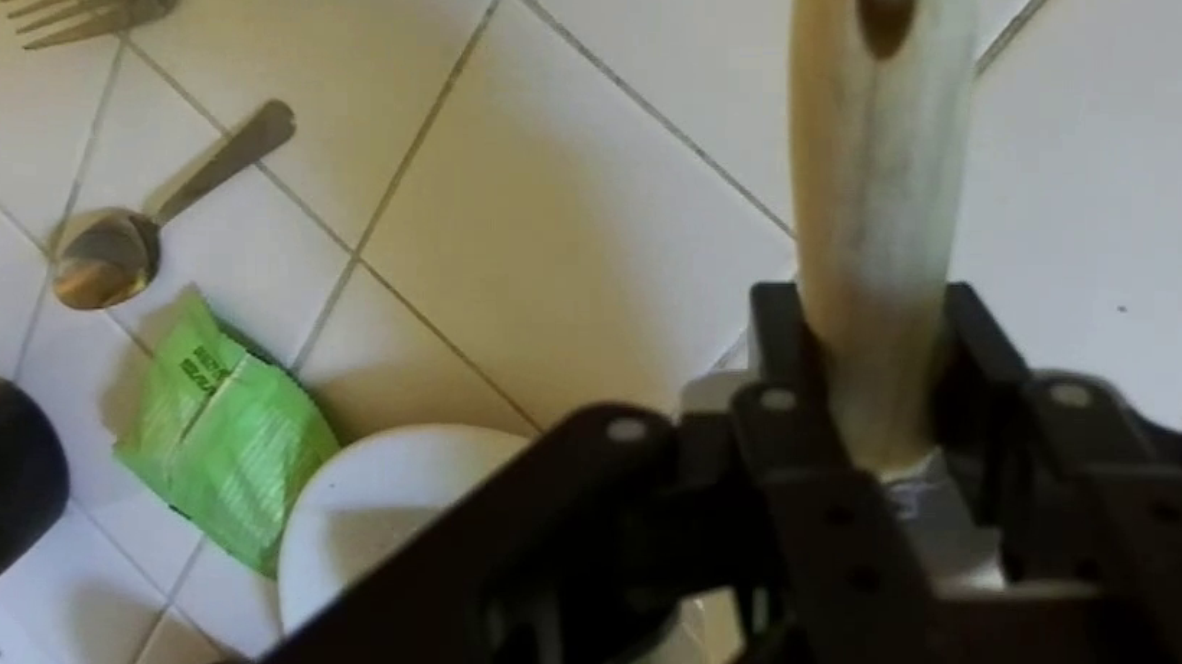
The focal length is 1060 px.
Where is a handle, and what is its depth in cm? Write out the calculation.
Location: (884, 7)
Endpoints: (792, 151), (960, 163)
Size in pixels = √((960 - 792)² + (163 - 151)²) = 168 px
Physical size ≈ 2.4 cm
Distance = focal length × physical size / size in pixels = 1060 × 2.4 / 168 = 15.1 cm
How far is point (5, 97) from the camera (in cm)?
41.0
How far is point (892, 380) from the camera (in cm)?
15.6
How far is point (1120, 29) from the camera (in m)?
0.226
